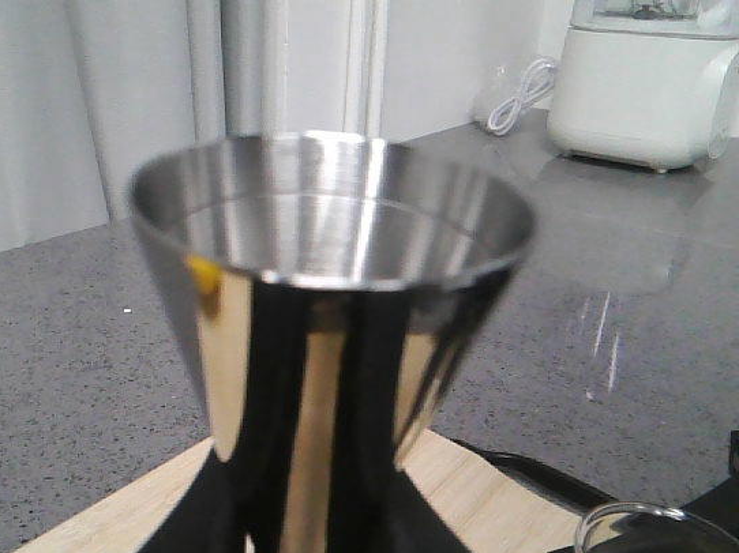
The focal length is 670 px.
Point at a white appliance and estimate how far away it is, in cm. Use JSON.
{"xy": [646, 89], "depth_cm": 82.0}
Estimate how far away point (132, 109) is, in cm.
63.3
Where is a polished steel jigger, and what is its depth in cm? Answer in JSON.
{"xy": [332, 269], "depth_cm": 10.2}
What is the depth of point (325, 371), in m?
0.06
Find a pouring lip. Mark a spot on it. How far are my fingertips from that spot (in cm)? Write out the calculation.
Where the fingertips would meet: at (301, 490), depth ≈ 11.6 cm
Pouring lip: at (458, 279), depth ≈ 6.0 cm
Forward = object depth − fingertip depth = 6.0 − 11.6 = -5.6 cm
Right of the fingertips ≈ 1.4 cm
Down from the fingertips ≈ -3.5 cm
Total distance = √(forward² + right² + down²) = √((-5.6)² + 1.4² + (-3.5)²) = 6.8 cm
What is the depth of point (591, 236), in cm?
64.5
